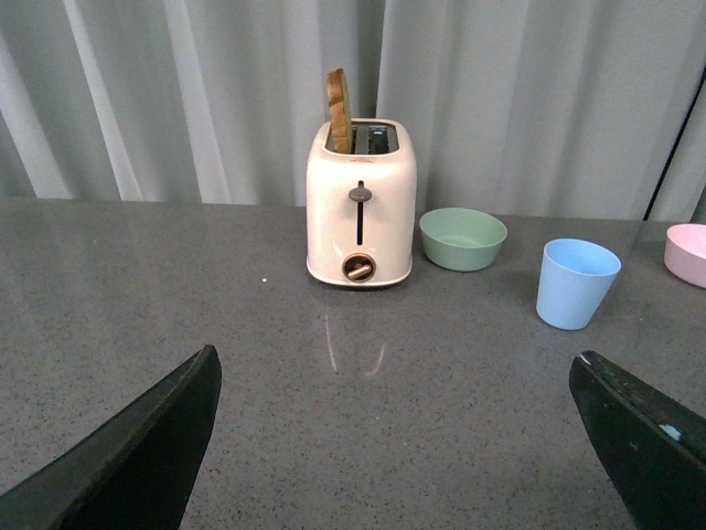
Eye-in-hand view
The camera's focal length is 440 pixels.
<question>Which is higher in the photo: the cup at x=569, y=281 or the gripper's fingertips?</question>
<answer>The cup at x=569, y=281.</answer>
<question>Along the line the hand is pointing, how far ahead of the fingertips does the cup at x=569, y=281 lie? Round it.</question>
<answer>31 cm forward.</answer>
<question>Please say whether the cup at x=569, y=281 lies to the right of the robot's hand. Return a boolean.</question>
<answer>True</answer>
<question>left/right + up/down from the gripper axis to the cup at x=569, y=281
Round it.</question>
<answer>22 cm right / 17 cm down.</answer>
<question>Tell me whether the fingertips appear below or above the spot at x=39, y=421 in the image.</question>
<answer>Above.</answer>
